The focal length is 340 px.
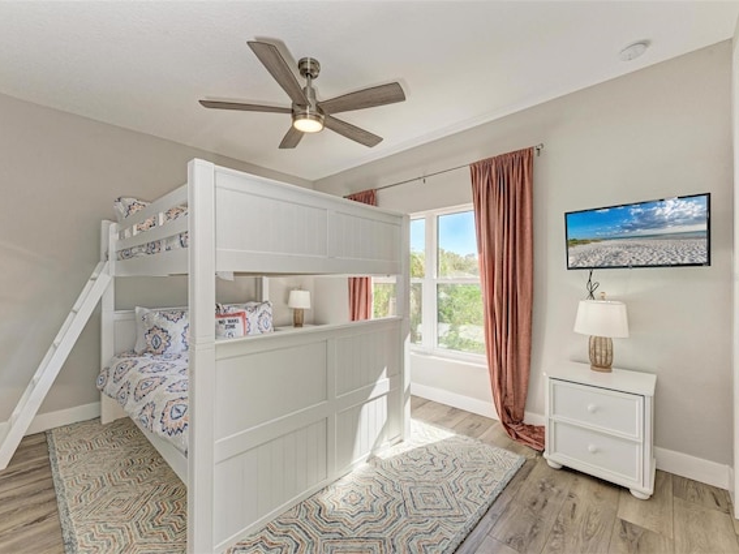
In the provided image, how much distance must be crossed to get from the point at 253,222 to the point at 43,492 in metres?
2.11

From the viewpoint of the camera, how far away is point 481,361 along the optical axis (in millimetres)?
3258

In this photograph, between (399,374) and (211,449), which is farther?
(399,374)

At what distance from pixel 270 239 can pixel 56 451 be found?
2415 mm

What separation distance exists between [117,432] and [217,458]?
6.24ft

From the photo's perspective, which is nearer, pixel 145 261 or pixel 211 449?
pixel 211 449

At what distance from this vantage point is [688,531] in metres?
1.73

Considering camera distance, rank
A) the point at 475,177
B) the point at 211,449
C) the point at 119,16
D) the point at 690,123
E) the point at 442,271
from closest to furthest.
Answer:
the point at 211,449, the point at 119,16, the point at 690,123, the point at 475,177, the point at 442,271

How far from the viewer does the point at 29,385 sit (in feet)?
8.29

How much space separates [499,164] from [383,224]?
3.97 ft

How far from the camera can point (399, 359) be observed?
265 cm

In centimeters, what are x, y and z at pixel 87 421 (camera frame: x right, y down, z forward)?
(-250, 129, 293)

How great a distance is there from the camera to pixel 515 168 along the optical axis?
2.82 meters

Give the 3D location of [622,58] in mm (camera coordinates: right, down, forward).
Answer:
(1650, -1432, 2254)

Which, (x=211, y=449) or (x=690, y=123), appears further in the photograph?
(x=690, y=123)

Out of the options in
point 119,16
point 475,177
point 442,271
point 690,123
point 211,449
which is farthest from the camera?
point 442,271

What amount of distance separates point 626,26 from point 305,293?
12.3 ft

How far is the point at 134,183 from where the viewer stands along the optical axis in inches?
128

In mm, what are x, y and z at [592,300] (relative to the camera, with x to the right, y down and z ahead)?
(1507, 159, 2330)

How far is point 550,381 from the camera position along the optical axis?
7.45ft

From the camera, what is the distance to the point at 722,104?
2094mm

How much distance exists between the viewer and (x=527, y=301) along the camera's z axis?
2.76 m

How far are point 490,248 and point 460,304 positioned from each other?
28.8 inches
